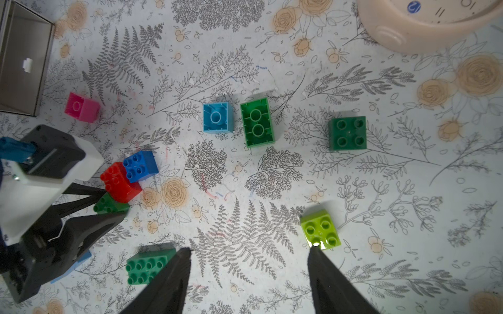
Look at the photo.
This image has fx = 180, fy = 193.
Prompt: Facing the same way as the lens, would the clock at (416, 26) be off to your left or right?
Response: right

Prompt: After turning this image a quarter turn counterclockwise, is the lime brick at (317, 224) below or above the pink brick at (82, 108)?
Response: above

Prompt: If a spotlight sweeping sideways lit the pink brick at (82, 108) first and then the lime brick at (317, 224), which way was it moving, left or right?
Response: right

Prompt: Would the clock at (416, 26) take up less of the picture if it were relocated to the pink brick at (82, 108)'s position?
Response: yes

